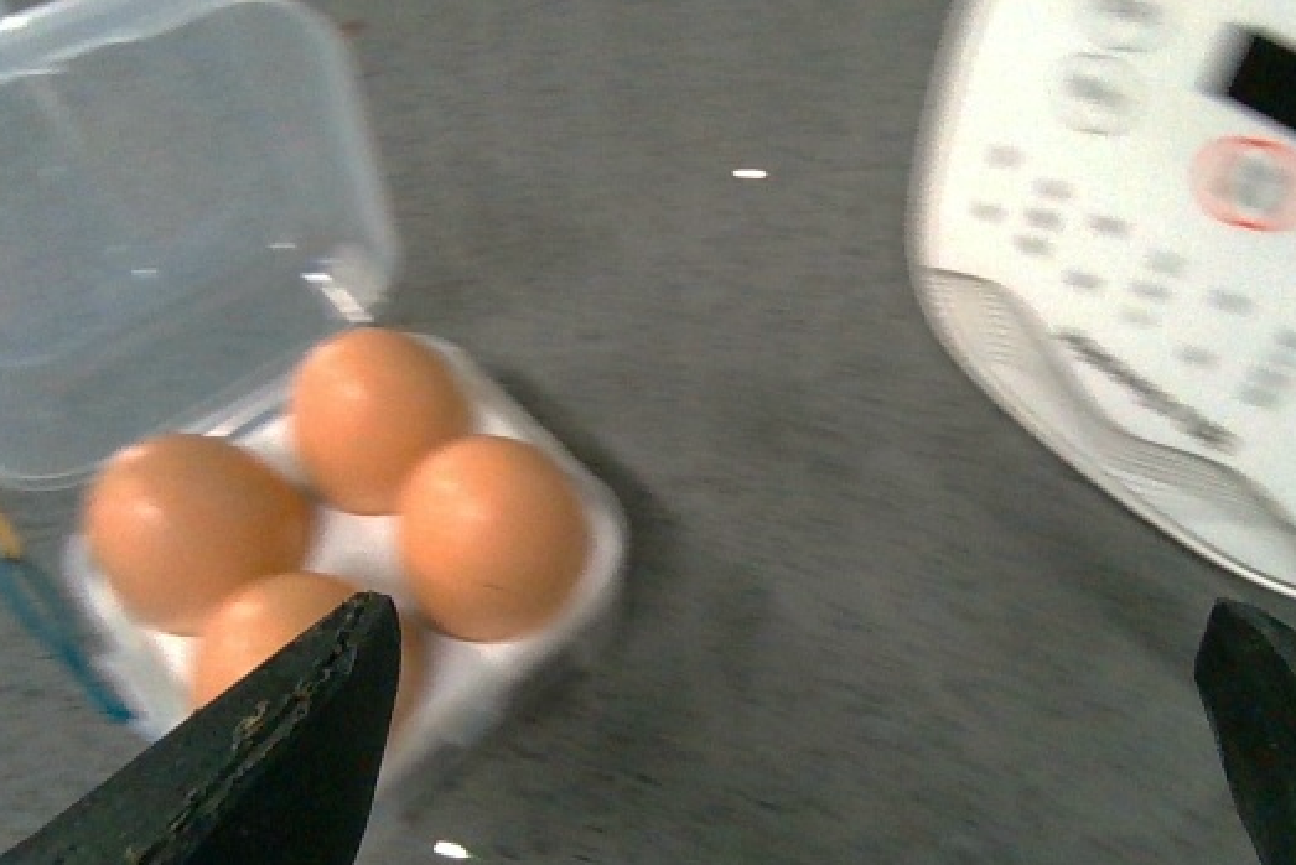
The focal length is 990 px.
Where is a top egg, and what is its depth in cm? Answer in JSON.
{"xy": [380, 400], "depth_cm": 22.8}
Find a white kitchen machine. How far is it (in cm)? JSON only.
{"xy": [1205, 194], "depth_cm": 19.2}
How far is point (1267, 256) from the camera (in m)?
0.19
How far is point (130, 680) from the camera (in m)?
0.21
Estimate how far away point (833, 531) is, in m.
0.27
